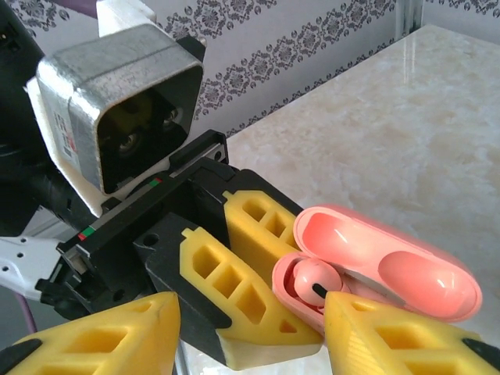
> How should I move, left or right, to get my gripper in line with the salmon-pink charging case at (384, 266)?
Right
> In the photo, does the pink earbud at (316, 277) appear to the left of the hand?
No
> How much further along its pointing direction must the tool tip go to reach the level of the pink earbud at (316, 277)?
9 millimetres
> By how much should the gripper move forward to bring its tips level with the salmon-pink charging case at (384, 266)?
11 millimetres
